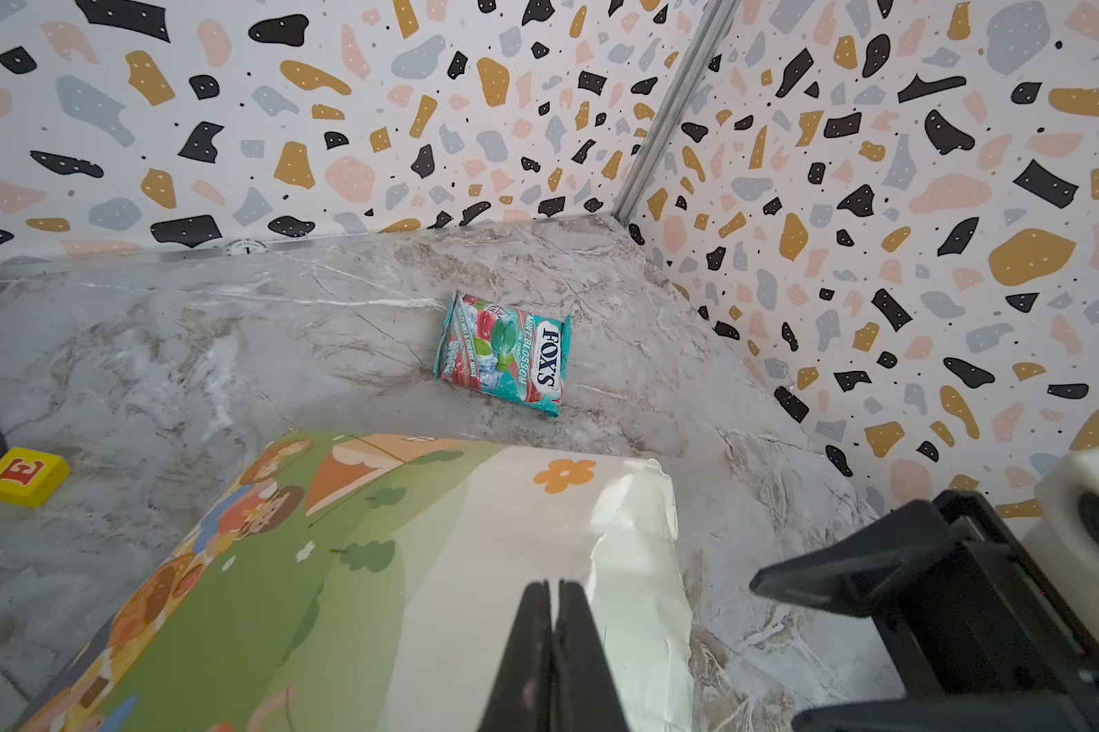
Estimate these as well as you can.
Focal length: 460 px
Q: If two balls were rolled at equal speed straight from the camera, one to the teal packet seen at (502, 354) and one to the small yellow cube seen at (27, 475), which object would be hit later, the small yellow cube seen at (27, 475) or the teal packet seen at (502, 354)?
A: the teal packet
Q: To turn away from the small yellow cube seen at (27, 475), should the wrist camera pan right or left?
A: right
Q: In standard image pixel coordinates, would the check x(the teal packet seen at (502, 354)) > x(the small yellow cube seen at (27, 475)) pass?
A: yes
